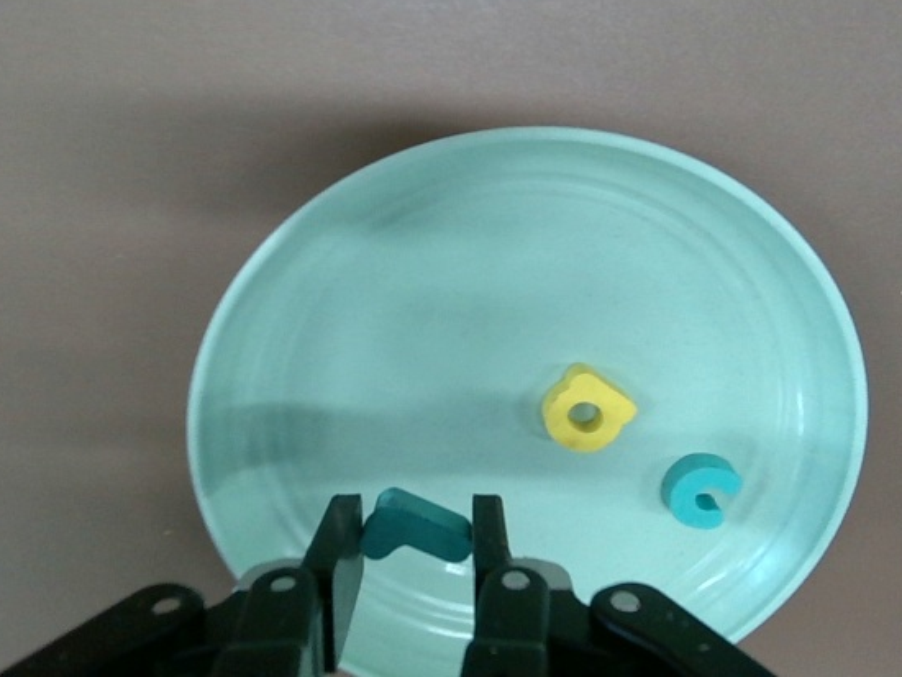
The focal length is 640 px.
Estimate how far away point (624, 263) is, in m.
0.19
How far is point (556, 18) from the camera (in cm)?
17.0
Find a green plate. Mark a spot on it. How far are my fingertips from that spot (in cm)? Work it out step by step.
Where the fingertips would meet: at (414, 531), depth: about 16.4 cm
Green plate: at (499, 269), depth: about 18.9 cm
Ahead = object depth - fingertip depth = 18.9 - 16.4 = 2.5 cm
Right of the fingertips: about 2.4 cm
Down from the fingertips: about -6.9 cm
Distance = sqrt(ahead^2 + right^2 + down^2) = sqrt(2.5^2 + 2.4^2 + (-6.9)^2) = 7.7 cm
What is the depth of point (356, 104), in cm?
17.7
